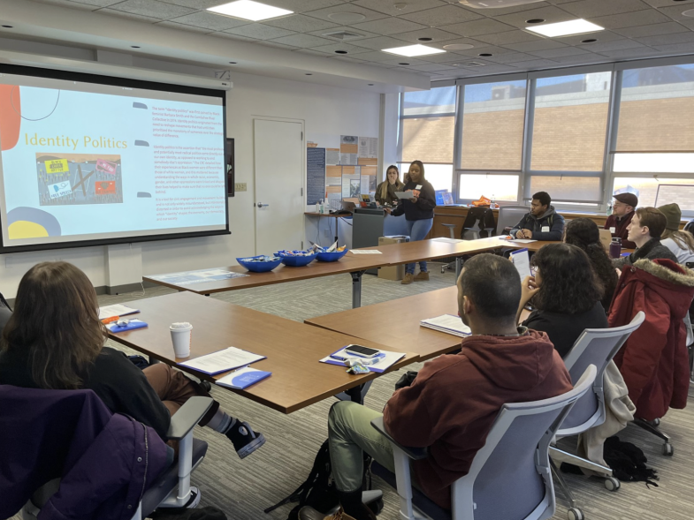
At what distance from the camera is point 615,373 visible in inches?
99.1

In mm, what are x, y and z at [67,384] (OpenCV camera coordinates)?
(-778, 347, 1469)

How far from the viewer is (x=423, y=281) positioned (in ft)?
23.8

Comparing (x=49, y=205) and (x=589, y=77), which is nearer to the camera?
(x=49, y=205)

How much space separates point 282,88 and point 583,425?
6641 millimetres

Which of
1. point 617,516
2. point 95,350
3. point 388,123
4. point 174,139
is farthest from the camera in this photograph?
point 388,123

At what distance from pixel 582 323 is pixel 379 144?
7613 millimetres

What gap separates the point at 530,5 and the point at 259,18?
8.38 ft

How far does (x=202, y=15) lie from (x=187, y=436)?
4625 mm

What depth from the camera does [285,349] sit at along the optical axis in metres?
2.24

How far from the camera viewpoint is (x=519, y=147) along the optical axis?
27.3 feet

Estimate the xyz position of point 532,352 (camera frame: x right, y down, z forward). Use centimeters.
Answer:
(52, 26, 150)

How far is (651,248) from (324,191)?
5890 millimetres

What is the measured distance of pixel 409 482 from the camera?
1641 mm

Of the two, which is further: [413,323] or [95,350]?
[413,323]

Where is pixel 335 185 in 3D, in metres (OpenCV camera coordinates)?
(-0.19, -1.23, 8.74)

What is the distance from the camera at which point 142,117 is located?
20.3ft

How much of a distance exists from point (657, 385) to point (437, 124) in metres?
7.15

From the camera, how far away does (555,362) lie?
5.31ft

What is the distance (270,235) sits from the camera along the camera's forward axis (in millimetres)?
7917

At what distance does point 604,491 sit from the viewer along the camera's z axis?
2.54 m

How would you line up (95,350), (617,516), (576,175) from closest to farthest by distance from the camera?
(95,350)
(617,516)
(576,175)

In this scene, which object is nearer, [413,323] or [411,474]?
[411,474]
